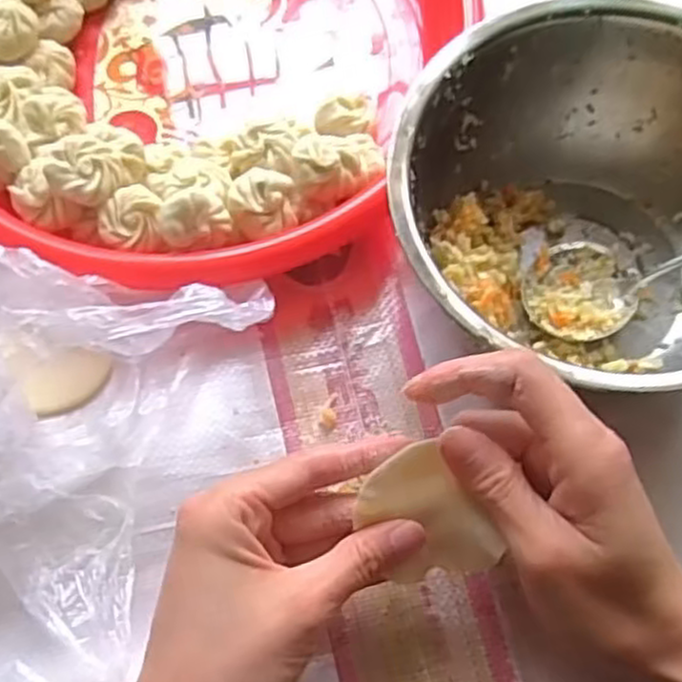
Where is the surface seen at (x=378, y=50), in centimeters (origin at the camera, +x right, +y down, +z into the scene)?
(2.0, -15.2, 45.3)

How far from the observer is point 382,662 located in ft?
0.986

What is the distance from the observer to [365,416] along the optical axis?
1.157 feet

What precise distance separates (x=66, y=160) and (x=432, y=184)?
0.169 metres

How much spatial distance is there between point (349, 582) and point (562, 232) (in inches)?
8.72

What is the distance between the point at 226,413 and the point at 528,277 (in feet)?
0.530

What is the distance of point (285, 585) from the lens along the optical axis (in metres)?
0.259

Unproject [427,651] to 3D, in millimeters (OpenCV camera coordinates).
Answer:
(37, 134, 303)

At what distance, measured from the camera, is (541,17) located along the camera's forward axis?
368 millimetres

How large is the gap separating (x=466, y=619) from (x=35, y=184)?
28.1 centimetres

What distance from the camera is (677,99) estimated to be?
389 mm

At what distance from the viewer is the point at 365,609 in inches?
12.23

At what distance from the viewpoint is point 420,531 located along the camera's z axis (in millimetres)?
283

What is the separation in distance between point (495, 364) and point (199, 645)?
0.142 meters

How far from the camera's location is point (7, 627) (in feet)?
1.001

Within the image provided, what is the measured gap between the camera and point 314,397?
1.180 feet

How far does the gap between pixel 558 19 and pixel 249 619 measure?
0.294m

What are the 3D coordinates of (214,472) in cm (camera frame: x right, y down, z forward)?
(-5.9, 6.2, 34.2)
